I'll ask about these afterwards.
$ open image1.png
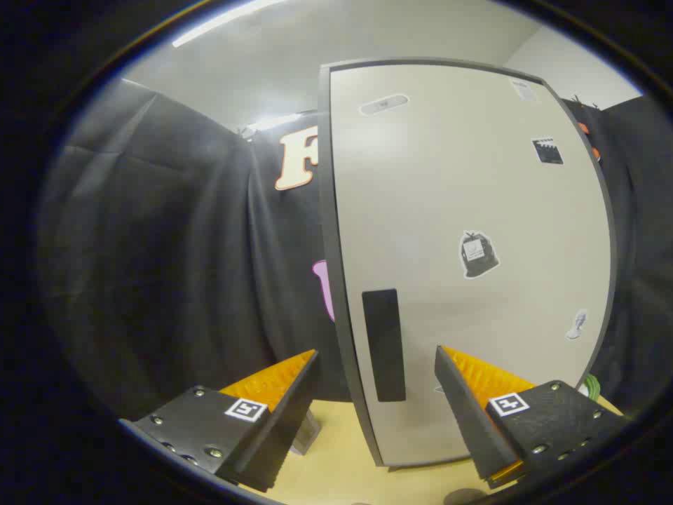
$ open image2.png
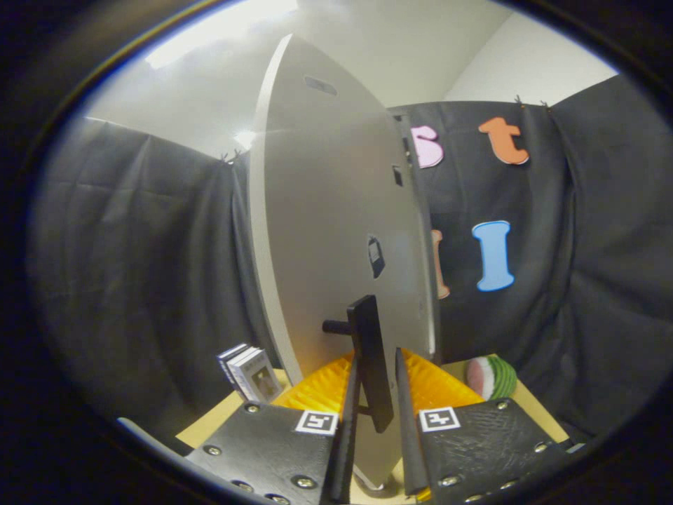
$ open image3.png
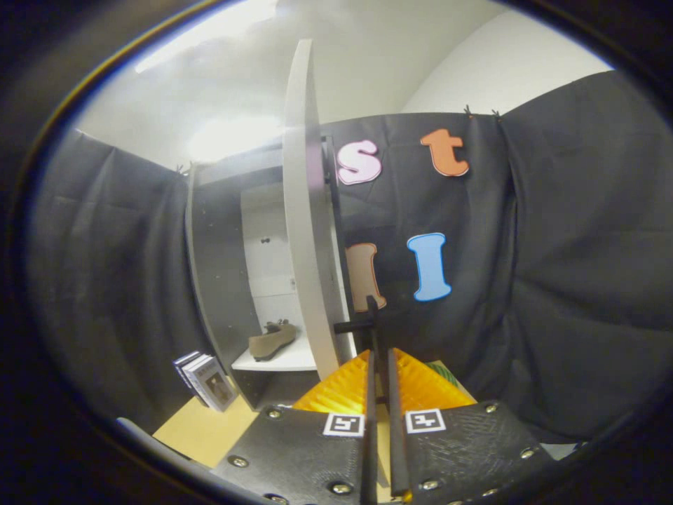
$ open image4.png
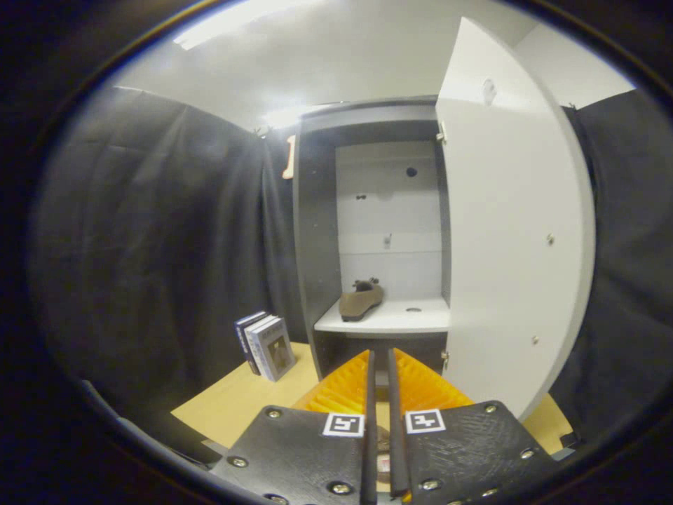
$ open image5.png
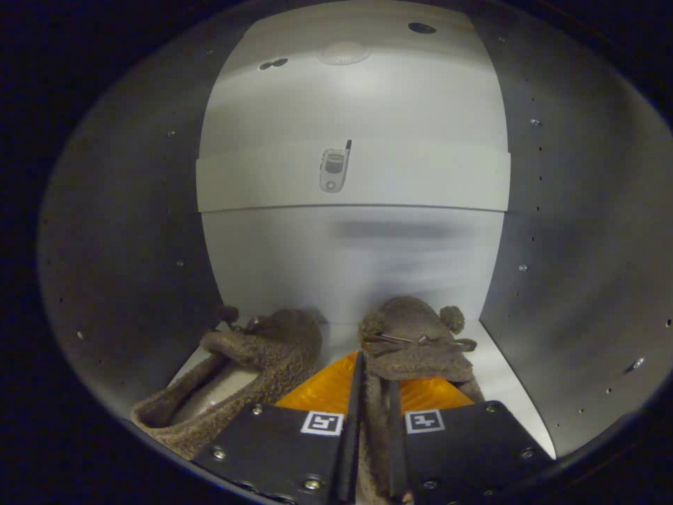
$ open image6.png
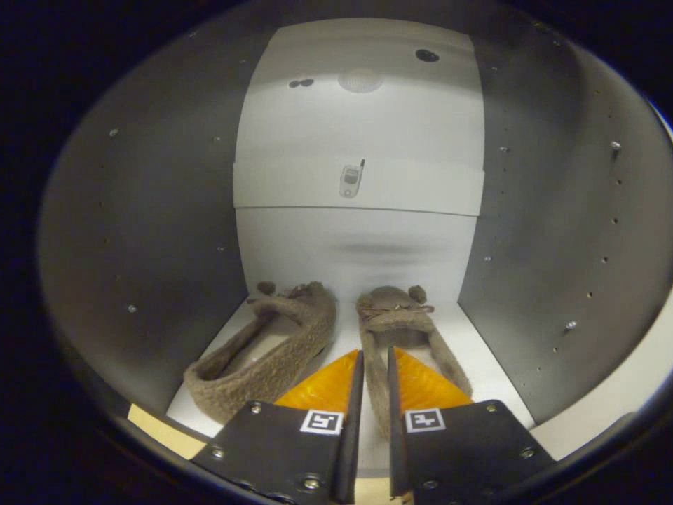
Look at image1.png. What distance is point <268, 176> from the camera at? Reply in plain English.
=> Relative to the camera, point <268, 176> sits at a depth of 30.8 inches.
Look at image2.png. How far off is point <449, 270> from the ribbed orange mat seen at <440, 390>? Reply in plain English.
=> Straight-line distance, the ribbed orange mat seen at <440, 390> to point <449, 270>: 33.0 inches.
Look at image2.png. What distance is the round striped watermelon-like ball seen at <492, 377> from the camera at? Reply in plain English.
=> Measured from the camera, the round striped watermelon-like ball seen at <492, 377> is 18.3 inches away.
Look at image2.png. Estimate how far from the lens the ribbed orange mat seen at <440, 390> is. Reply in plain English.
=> The ribbed orange mat seen at <440, 390> sits 3.2 inches from the camera.
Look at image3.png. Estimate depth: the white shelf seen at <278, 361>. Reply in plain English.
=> From where the picture was taken, the white shelf seen at <278, 361> is about 21.3 inches away.
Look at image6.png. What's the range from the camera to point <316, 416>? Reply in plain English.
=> Point <316, 416> is at a depth of 2.5 inches.
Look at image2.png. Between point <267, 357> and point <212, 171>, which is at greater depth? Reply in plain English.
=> Looking at point <267, 357> and point <212, 171>, the one further back is point <212, 171>.
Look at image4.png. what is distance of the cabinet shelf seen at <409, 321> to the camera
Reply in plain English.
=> The cabinet shelf seen at <409, 321> has a depth from the camera of 20.5 inches.
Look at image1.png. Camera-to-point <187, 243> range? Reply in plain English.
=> Along the camera's viewing axis, point <187, 243> is 27.3 inches out.
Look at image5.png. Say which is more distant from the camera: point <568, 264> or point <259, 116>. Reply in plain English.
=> In terms of distance to the camera, between point <568, 264> and point <259, 116> the larger belongs to point <259, 116>.
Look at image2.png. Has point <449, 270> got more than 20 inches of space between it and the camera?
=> Yep
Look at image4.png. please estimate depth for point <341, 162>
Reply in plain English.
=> Point <341, 162> is at a depth of 30.6 inches.
